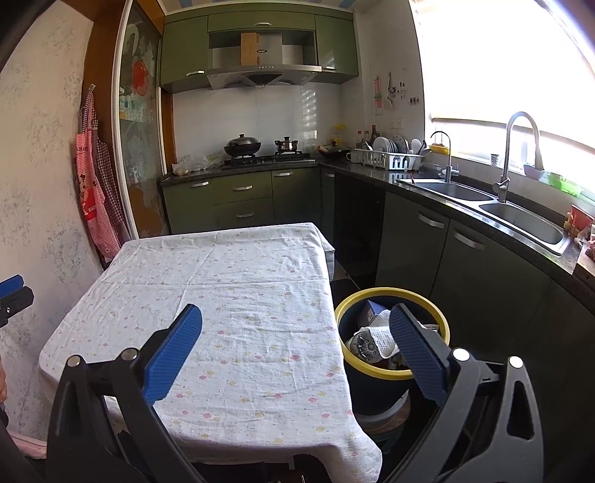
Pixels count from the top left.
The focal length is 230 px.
Checking: how far is pixel (201,231) from my camera right now? No need to be exact.
Answer: Approximately 1.7 m.
Checking: how far is pixel (394,114) from my camera right now? No need to be exact.
Answer: Approximately 1.4 m.
Checking: how far is pixel (181,149) from my camera right now? No need to be exact.
Answer: Approximately 1.9 m.
Checking: how far is pixel (449,260) from my camera right now? No need to be exact.
Answer: Approximately 0.6 m.
Checking: how far is pixel (198,162) from my camera right now? No need to be exact.
Answer: Approximately 1.8 m.
